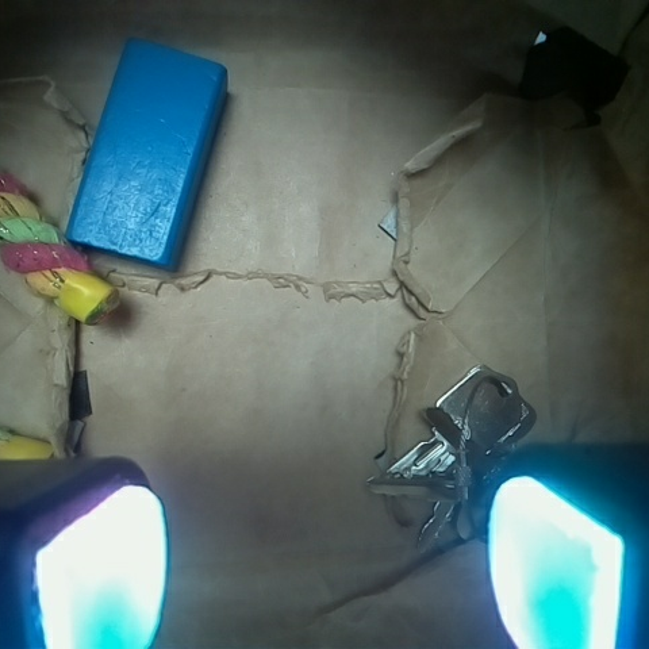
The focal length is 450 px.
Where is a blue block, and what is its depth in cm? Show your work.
Pixel: (146, 165)
Endpoints: (120, 254), (177, 51)
Size in pixels = sqrt((177 - 120)**2 + (254 - 51)**2) = 211 px
Physical size ~ 6.0 cm
Depth = focal length * physical size / size in pixels = 450 * 6.0 / 211 = 12.8 cm
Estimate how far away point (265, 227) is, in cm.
14.2
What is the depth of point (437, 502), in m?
0.147
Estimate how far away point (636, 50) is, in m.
0.093
